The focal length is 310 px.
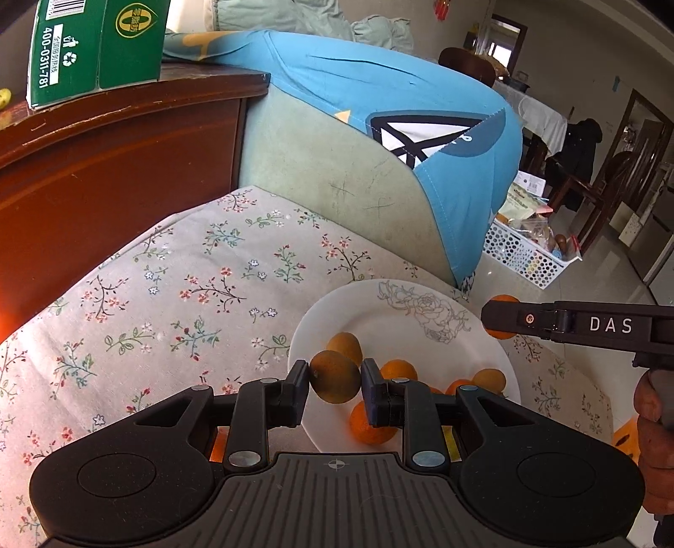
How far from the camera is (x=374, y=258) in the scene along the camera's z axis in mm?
337

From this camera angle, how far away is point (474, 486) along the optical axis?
4.9 centimetres

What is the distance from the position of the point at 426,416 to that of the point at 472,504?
0.117 feet

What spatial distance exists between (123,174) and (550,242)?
1297 millimetres

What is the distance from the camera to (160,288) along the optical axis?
0.25 m

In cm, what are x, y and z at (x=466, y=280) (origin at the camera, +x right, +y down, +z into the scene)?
(18.1, -1.5, 41.7)

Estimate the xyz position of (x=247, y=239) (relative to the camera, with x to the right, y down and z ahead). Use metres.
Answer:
(-0.097, -0.056, 0.324)

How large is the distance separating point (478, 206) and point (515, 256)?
38.11 inches

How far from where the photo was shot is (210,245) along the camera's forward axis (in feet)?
0.99

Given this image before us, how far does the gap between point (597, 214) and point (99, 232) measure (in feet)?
7.76

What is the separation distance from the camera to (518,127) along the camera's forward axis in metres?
0.24

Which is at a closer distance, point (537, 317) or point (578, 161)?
point (537, 317)

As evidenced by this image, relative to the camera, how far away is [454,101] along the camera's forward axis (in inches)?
9.50

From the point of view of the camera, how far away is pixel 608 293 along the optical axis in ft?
4.48

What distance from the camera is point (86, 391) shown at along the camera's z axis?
6.59 inches

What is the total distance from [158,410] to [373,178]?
30.4 centimetres

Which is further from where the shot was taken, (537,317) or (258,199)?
(258,199)

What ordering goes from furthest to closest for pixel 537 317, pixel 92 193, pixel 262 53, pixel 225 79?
pixel 262 53, pixel 225 79, pixel 92 193, pixel 537 317

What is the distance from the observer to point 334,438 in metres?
0.19

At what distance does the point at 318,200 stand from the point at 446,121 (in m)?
0.18

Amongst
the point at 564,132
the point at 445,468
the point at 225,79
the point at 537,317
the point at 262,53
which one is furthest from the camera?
the point at 564,132

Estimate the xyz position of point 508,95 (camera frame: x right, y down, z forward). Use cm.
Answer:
(120.0, -137.1, 165.3)

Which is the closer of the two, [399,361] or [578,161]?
[399,361]
